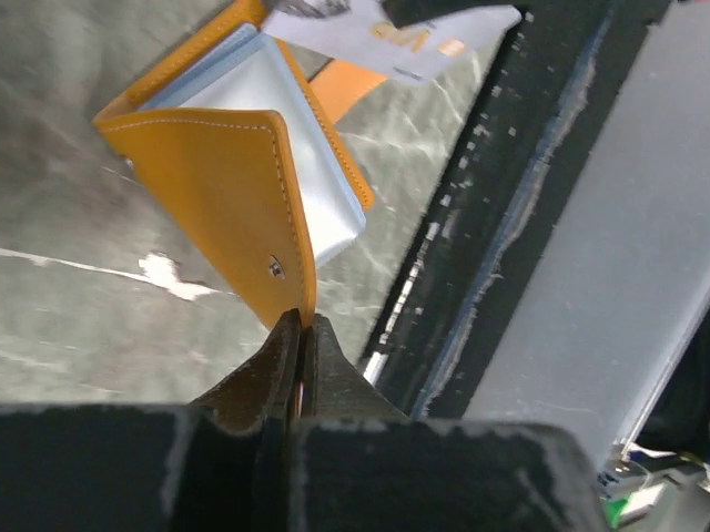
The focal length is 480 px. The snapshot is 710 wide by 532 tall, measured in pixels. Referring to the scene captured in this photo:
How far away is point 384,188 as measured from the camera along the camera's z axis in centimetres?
24.4

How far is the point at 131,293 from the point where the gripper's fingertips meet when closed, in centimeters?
8.3

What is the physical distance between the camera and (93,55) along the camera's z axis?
14.9 centimetres

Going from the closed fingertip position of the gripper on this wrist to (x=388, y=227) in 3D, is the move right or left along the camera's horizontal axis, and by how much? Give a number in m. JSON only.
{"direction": "right", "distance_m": 0.032}

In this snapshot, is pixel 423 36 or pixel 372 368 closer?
pixel 423 36

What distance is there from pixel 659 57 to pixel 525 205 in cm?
15.6

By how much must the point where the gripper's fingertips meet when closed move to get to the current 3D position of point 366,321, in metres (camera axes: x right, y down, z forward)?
(0.020, 0.013, 0.124)

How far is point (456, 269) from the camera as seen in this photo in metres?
0.301

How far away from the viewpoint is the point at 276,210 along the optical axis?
0.124 meters

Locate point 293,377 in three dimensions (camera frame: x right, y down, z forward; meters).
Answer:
(-0.012, 0.022, 0.094)

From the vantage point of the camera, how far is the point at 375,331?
280 mm

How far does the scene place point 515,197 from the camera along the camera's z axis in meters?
0.309

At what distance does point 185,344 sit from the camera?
0.208 meters

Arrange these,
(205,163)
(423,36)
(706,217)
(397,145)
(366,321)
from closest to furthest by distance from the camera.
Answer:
1. (205,163)
2. (423,36)
3. (397,145)
4. (366,321)
5. (706,217)

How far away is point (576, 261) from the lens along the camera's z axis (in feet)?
1.263

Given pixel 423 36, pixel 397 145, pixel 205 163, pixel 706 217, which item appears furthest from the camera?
pixel 706 217

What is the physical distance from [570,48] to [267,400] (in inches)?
11.52

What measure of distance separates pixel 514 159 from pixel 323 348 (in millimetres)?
228

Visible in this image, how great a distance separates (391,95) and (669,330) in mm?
540

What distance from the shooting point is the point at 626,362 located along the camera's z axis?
543mm

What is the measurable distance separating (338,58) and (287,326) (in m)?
0.119

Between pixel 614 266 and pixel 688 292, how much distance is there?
0.228 metres

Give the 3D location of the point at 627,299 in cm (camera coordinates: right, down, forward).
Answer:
(26.5, 3.3, 48.0)

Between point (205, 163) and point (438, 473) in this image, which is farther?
point (205, 163)

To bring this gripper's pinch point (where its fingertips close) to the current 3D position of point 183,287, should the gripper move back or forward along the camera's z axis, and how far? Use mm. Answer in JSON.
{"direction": "forward", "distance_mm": 49}

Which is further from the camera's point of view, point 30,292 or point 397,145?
point 397,145

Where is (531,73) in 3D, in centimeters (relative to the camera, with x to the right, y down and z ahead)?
(10.0, -10.9, 27.6)
